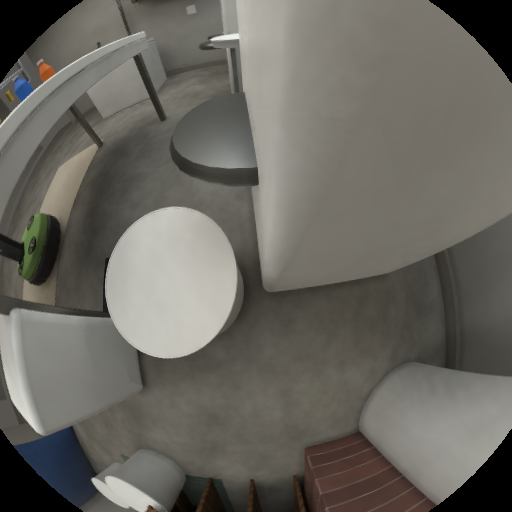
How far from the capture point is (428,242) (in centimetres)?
26.3

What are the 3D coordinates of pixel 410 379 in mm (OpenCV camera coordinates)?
(644, 515, 458)

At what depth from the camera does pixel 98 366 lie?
1.297ft

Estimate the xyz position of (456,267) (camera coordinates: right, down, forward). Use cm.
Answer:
(113.9, 6.5, 61.0)

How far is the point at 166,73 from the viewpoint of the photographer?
1546 mm

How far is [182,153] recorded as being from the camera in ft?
0.96

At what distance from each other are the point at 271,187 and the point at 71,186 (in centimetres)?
199.2

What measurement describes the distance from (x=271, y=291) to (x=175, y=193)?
71.0 centimetres

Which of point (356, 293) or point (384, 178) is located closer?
point (384, 178)

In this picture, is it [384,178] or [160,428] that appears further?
[160,428]

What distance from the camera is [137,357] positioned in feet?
2.10

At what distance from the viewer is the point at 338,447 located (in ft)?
1.47

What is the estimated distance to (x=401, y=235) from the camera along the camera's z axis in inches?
8.05

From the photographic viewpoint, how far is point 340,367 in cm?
63.5

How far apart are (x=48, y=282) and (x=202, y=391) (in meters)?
1.40

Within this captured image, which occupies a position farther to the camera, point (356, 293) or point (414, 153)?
point (356, 293)

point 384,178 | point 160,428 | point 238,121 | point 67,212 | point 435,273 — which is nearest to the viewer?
point 384,178

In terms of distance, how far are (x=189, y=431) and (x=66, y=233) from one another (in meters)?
1.53

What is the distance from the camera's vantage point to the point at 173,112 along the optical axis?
1.18m

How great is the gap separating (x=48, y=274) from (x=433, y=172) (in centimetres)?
178.9

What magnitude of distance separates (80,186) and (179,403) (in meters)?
1.75

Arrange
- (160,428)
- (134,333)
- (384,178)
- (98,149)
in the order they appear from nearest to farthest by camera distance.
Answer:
(384,178)
(134,333)
(160,428)
(98,149)

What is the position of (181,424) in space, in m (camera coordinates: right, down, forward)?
(-0.346, 0.782, 0.561)
